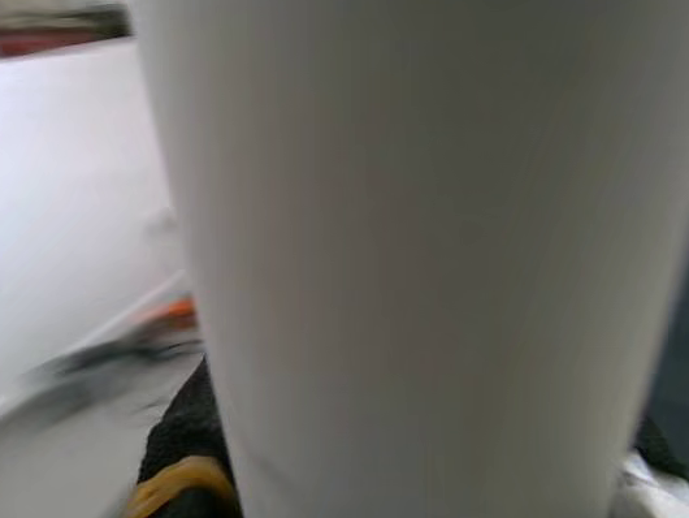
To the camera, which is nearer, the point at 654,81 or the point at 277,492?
the point at 654,81

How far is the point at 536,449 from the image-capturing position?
0.194ft

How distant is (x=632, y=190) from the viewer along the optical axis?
0.145ft

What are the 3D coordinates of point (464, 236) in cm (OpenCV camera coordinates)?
(1.0, -0.2, 4.3)

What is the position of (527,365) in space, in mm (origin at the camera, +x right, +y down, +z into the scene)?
(18, 10, 51)

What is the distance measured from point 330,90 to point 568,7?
0.018 m

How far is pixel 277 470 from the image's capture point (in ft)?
0.198

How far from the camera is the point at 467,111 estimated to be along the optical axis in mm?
40

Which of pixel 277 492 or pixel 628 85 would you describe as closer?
pixel 628 85

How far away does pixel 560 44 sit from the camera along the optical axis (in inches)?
1.52

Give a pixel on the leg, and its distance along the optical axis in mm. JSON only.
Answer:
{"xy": [414, 257], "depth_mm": 44}

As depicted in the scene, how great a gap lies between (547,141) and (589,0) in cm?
1.0

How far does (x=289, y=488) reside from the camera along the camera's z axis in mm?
61

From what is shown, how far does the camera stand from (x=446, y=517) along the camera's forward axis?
0.062 meters

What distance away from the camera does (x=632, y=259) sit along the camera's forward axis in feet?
0.156

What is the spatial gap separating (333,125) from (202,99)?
12mm
